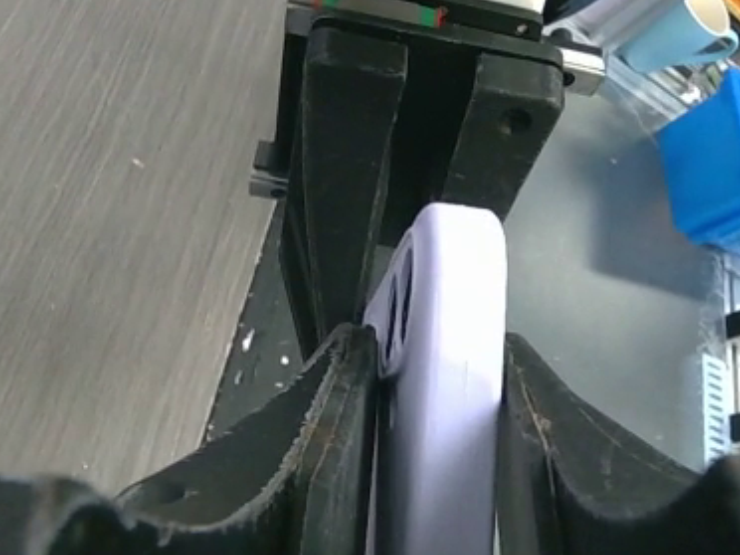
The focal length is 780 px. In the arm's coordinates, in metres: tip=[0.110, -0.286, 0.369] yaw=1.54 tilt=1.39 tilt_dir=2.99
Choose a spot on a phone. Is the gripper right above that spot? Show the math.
Phone: pixel (440, 412)
Where the gripper would land: (59, 527)
Offset right in the picture ~ -0.018 m, after correcting for the viewing angle (in raw pixels, the point is right of the landing spot)
Offset up in the picture ~ -0.025 m, after correcting for the viewing angle (in raw pixels, the point is above the landing spot)
Picture right, in the arm's axes = (cos(yaw), sin(yaw)) = (cos(1.54), sin(1.54)) = (0.031, 1.000)
Picture up, in the arm's axes = (-sin(yaw), cos(yaw)) = (-1.000, 0.031)
Move = offset right * picture right + offset up * picture up = -0.018 * (0.031, 1.000) + (-0.025) * (-1.000, 0.031) = (0.024, -0.019) m
Target = tip + move = (0.110, -0.286) + (0.024, -0.019) = (0.134, -0.305) m
Distance to move = sqrt(0.024**2 + (-0.019)**2) = 0.031 m
Lined up (within 0.02 m)? 0.031 >= 0.02, so no
